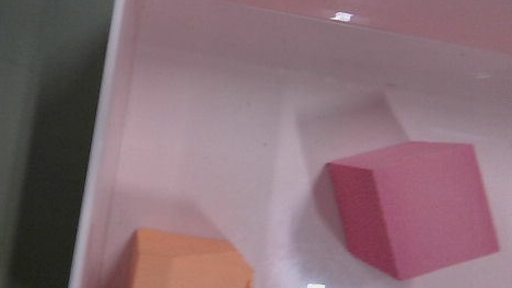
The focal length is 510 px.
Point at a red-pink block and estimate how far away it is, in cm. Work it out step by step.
Location: (411, 197)
Opposite edges: (344, 226), (484, 190)
Span in the image = sqrt((484 - 344)^2 + (226 - 190)^2) = 145 px
True span ≈ 8.3 cm
Depth = focal length * true span / span in the image = 510 * 8.3 / 145 = 29.2 cm
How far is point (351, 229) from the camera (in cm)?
31.9
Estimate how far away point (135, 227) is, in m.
0.32
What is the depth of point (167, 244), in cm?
28.8
